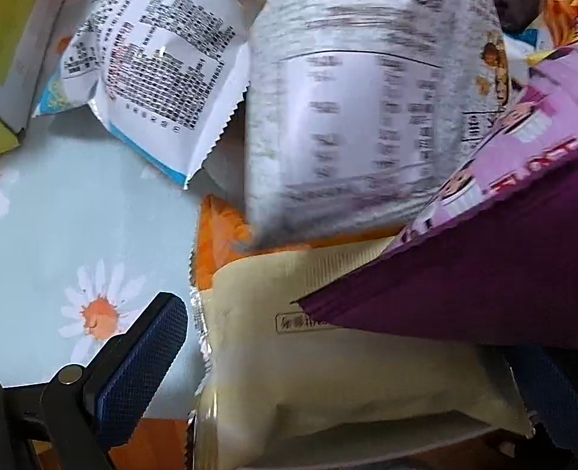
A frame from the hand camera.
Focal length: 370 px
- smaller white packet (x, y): x=159, y=68
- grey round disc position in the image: not in frame
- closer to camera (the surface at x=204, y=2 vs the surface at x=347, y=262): the surface at x=347, y=262
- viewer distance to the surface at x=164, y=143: 0.14 m
